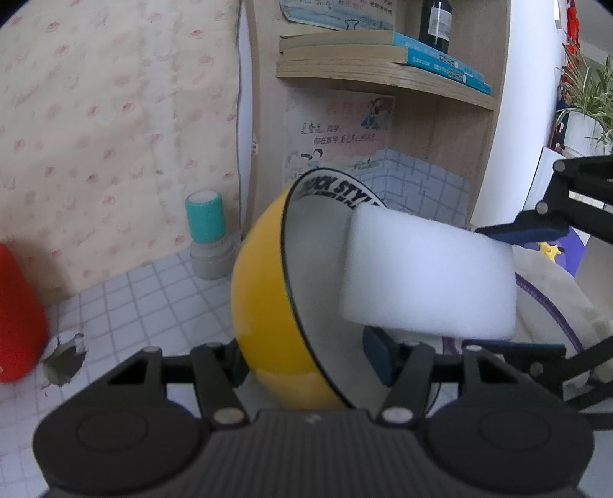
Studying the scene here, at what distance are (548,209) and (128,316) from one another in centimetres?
26.4

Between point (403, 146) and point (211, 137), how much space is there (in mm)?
206

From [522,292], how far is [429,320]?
4.25 inches

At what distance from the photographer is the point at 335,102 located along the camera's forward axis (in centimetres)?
22.9

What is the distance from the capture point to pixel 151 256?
0.215 meters

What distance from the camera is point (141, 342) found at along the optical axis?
156mm

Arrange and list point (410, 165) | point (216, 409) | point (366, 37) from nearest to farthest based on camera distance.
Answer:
point (216, 409)
point (366, 37)
point (410, 165)

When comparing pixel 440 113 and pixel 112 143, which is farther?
pixel 440 113

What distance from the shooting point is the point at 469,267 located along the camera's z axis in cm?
13.1

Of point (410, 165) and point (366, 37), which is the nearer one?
point (366, 37)

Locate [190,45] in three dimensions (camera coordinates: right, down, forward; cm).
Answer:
(-8.7, -15.0, 14.3)

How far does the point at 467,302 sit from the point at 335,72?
14.5 centimetres

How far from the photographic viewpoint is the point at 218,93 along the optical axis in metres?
0.179

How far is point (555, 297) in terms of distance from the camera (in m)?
0.191

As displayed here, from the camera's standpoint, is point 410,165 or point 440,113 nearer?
point 440,113

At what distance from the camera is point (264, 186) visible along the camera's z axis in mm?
234

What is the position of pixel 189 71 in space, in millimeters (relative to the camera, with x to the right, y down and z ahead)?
(-90, -134, 155)

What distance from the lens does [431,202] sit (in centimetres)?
30.3

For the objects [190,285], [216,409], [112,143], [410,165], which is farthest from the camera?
[410,165]

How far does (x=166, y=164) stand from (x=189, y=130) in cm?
3.0

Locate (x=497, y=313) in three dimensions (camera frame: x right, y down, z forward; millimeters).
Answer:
(92, 25, 128)

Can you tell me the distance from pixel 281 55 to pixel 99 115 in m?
0.135

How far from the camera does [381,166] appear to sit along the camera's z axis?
316 millimetres
